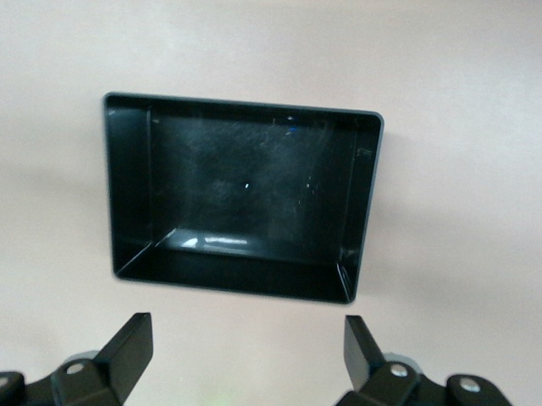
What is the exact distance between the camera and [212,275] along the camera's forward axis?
0.460 m

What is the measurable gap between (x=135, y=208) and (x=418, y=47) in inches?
17.48

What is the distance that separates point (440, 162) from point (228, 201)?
1.018ft

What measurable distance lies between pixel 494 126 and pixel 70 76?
597mm

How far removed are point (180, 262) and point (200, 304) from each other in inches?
3.97

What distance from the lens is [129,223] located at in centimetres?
46.0

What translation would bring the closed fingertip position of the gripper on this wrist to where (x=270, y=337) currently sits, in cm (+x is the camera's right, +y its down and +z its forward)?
(0.6, 16.4, 38.7)

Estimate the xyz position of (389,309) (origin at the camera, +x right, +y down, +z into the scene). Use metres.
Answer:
(0.186, 0.167, 0.520)

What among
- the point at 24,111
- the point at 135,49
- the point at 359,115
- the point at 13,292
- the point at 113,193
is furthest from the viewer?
the point at 13,292

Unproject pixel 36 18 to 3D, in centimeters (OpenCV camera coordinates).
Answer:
(-32.8, -25.9, 45.2)

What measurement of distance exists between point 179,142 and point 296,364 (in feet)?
1.363

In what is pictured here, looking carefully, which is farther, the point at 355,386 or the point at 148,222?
the point at 148,222

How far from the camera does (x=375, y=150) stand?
371 mm

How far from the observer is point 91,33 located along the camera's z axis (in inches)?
17.76

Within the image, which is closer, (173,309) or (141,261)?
(141,261)

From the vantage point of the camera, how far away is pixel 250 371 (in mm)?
571

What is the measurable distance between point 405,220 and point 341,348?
0.790 ft

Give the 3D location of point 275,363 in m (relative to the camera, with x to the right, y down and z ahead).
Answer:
(0.004, 0.275, 0.563)

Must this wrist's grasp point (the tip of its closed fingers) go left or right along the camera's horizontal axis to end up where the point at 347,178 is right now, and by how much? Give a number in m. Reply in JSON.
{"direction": "right", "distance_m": 0.118}

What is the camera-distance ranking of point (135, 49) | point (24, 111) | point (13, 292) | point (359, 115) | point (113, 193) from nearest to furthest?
point (359, 115), point (113, 193), point (135, 49), point (24, 111), point (13, 292)

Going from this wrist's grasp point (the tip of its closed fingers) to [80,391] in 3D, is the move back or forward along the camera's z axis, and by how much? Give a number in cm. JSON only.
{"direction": "back", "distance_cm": 6.8}

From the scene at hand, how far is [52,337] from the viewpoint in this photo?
58.7cm

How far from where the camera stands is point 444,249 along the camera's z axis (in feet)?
1.599

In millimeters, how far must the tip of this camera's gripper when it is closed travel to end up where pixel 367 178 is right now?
284

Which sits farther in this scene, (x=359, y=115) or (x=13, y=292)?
(x=13, y=292)

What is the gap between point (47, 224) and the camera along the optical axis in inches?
20.93

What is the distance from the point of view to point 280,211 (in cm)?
49.3
